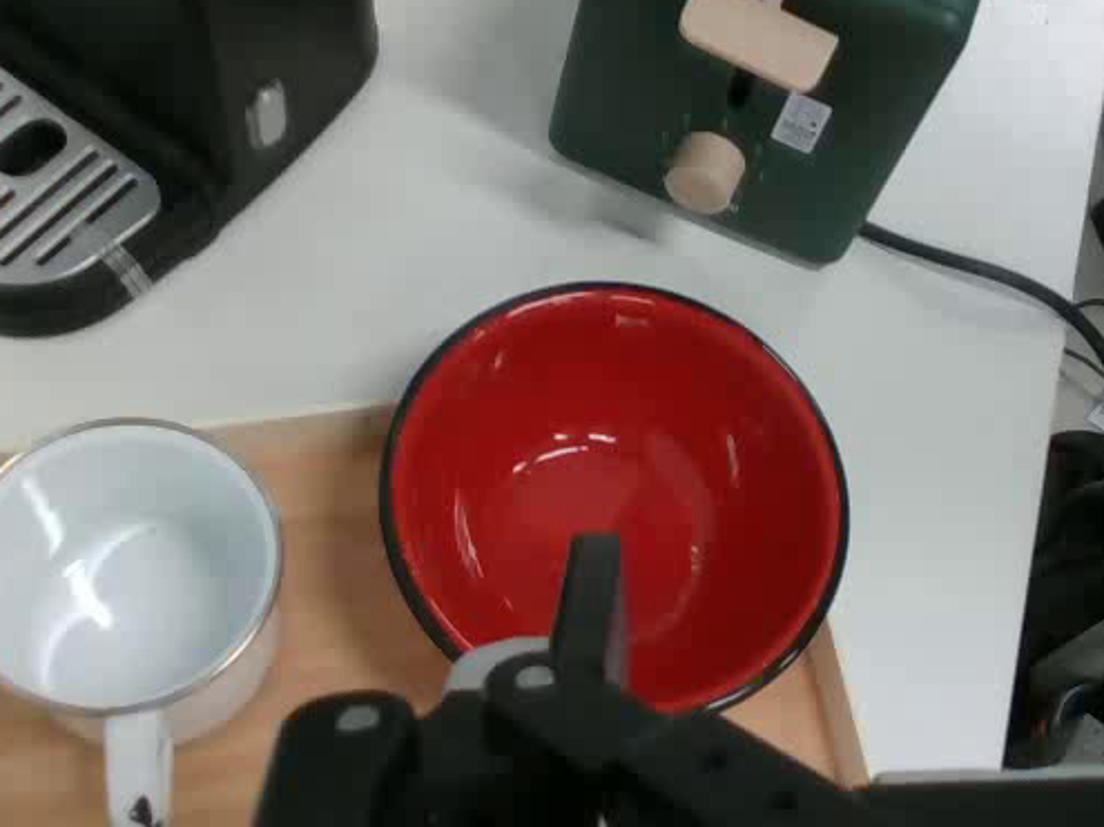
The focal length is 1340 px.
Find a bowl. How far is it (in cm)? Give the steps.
Location: (614, 491)
Opposite edges: (391, 433), (844, 543)
Size in pixels = √((844 − 391)² + (543 − 433)²) = 466 px
Real size ≈ 15.8 cm
Depth = focal length × real size ÷ size in pixels = 1340 × 15.8 ÷ 466 = 45.4 cm
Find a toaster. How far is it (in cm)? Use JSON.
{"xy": [757, 63], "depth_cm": 43.0}
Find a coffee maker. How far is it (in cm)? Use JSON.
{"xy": [177, 45], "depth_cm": 44.0}
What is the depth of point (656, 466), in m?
0.51
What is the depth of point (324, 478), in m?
0.49
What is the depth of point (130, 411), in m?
0.48
